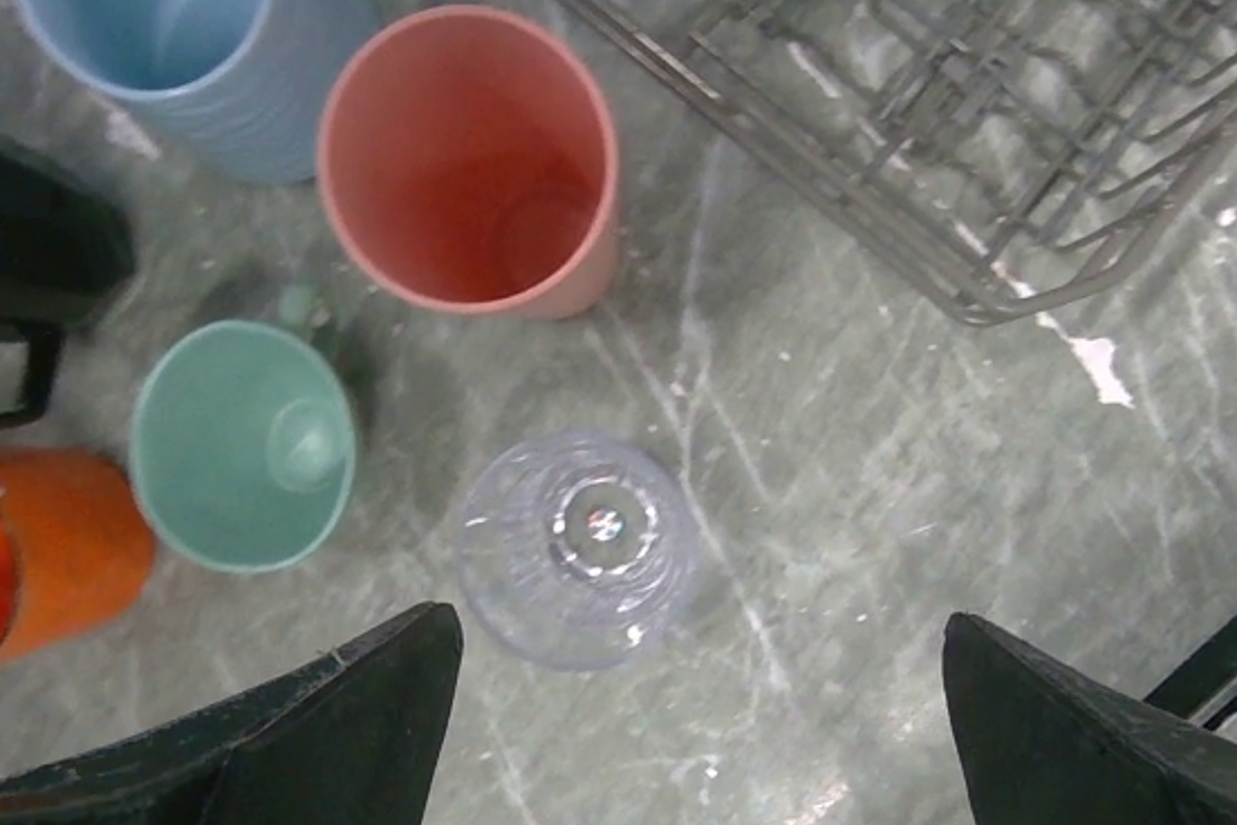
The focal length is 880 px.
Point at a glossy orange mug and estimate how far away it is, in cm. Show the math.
Location: (72, 545)
Opposite edges: (72, 451), (72, 633)
Apparent size = 633 − 451 = 182 px
True size ≈ 7.7 cm
Distance = focal length × true size / apparent size = 880 × 7.7 / 182 = 37.2 cm
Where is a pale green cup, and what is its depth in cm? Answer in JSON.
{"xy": [243, 429], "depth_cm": 37.4}
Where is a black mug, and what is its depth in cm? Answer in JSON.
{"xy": [63, 256], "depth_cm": 33.4}
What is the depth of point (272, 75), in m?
0.308
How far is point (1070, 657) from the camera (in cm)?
39.6
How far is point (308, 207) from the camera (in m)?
0.380
